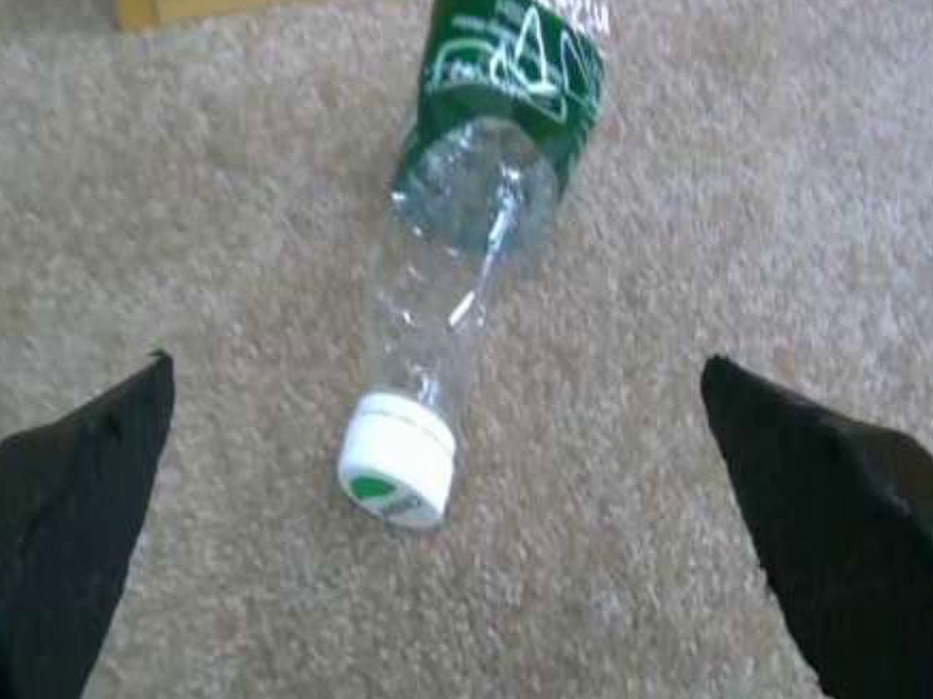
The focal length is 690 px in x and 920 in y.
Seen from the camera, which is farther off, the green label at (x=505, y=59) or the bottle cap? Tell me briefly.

The green label, I'd say.

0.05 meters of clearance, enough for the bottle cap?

Yes

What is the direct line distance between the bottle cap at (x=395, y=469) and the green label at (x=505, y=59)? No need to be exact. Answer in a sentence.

I'd say 0.11 meters.

